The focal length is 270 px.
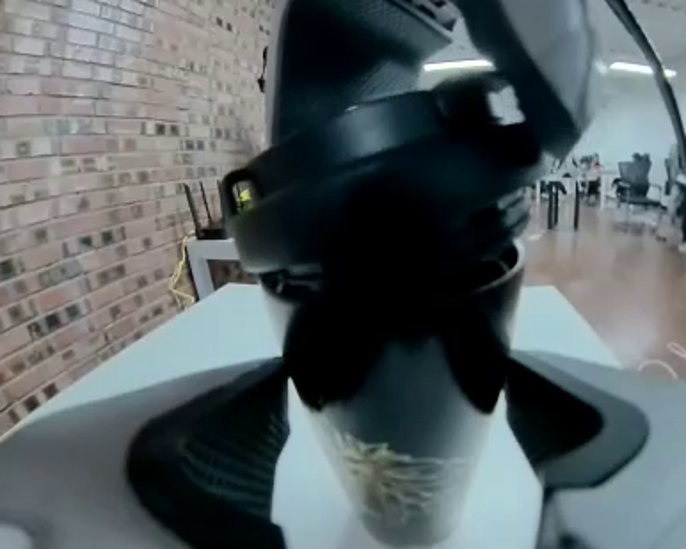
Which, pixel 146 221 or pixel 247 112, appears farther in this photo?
pixel 247 112

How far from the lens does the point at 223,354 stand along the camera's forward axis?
35.3cm

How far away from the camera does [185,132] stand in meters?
1.016

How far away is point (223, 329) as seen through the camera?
16.13 inches

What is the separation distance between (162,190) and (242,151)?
0.556 metres

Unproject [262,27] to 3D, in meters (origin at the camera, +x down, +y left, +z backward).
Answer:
(-1.526, 0.579, -1.250)

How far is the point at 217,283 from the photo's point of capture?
1.300 metres

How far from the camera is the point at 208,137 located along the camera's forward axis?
1.139 meters

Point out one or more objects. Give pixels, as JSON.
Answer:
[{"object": "black lid", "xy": [375, 190]}]

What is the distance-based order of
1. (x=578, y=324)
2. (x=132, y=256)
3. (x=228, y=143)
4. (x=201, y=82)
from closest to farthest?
(x=578, y=324) < (x=132, y=256) < (x=201, y=82) < (x=228, y=143)

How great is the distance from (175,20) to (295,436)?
1.516 meters

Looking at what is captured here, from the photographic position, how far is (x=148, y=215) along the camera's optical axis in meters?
0.936

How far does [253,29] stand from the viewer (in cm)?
119.5

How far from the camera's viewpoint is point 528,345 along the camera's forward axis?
0.954 ft

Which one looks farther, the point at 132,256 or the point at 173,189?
the point at 173,189

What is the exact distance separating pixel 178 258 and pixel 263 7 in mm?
1644

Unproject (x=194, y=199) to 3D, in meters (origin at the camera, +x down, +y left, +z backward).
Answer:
(-0.318, 0.685, -1.130)

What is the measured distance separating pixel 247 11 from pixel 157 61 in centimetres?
78.7
